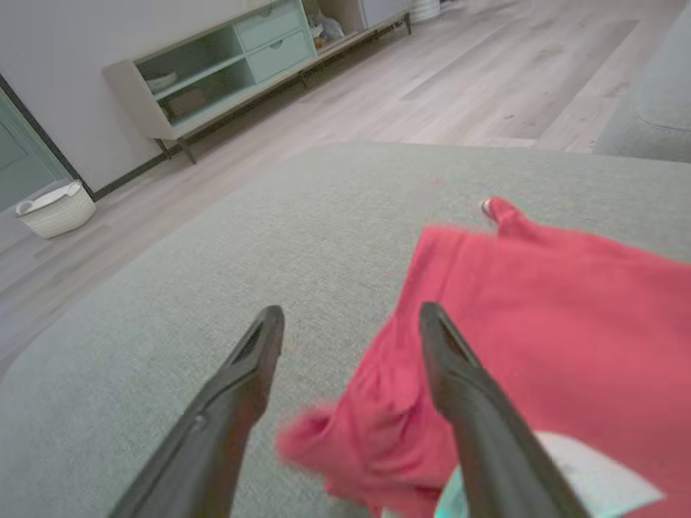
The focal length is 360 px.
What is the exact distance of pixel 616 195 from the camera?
0.754 ft

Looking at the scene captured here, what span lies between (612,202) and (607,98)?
1.208 m

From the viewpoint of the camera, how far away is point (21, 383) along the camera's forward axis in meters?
0.284

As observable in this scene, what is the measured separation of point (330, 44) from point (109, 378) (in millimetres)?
2542

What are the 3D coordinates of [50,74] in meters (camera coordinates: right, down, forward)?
(-1.377, -0.863, 1.664)

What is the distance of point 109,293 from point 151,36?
6.777 feet

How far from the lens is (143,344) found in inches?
10.05

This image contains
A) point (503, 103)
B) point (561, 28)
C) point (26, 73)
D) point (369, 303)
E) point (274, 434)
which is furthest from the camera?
point (561, 28)

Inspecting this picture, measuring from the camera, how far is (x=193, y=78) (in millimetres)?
1824

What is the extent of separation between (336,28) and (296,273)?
102.46 inches

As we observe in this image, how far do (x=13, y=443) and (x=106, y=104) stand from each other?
6.884 feet

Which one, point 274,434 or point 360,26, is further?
point 360,26

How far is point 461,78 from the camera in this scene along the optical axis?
165.9cm

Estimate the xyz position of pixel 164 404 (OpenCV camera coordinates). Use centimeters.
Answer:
(-10.8, 8.7, 20.4)

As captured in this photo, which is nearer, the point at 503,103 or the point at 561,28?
the point at 503,103

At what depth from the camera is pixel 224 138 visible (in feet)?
6.709

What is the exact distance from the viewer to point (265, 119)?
209.7 cm

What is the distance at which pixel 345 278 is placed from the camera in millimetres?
235

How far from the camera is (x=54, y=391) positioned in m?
0.257

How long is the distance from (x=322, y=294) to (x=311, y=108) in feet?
6.368

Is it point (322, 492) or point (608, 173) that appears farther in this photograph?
point (608, 173)

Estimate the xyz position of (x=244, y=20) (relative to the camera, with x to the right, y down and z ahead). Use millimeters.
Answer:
(-502, -1182, 1831)

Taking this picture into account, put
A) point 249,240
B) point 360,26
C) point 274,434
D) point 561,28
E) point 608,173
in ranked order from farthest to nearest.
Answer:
1. point 360,26
2. point 561,28
3. point 249,240
4. point 608,173
5. point 274,434
